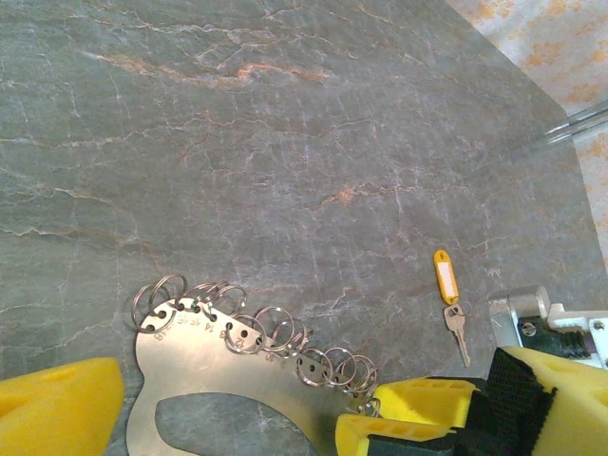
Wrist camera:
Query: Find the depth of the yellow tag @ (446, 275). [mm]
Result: From the viewpoint of this photo, the yellow tag @ (446, 275) is 327 millimetres away.
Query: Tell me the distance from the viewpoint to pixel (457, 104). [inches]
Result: Pixel (457, 104) lies at roughly 17 inches from the camera.
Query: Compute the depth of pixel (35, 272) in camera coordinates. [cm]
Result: Pixel (35, 272) sits 16 centimetres from the camera.
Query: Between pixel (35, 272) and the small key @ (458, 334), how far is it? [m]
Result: A straight line from the small key @ (458, 334) to pixel (35, 272) would be 0.30 metres long.
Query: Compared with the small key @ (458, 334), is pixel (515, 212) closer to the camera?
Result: No.
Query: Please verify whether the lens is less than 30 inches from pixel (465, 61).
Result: Yes.
